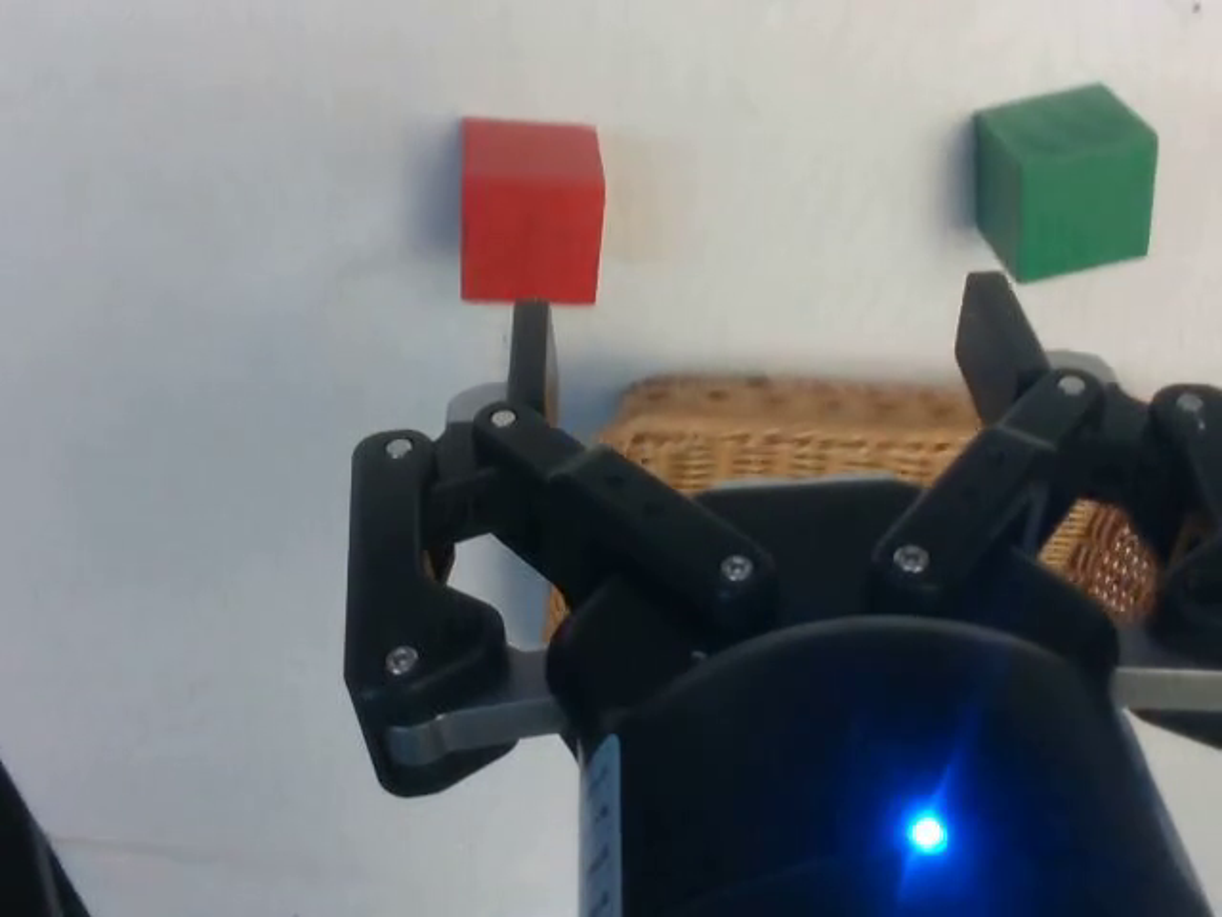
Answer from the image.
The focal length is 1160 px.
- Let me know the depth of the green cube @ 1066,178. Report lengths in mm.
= 411
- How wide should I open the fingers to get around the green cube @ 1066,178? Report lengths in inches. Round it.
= 3
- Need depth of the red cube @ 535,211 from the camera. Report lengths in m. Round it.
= 0.40
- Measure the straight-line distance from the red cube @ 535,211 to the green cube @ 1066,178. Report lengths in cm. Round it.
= 19
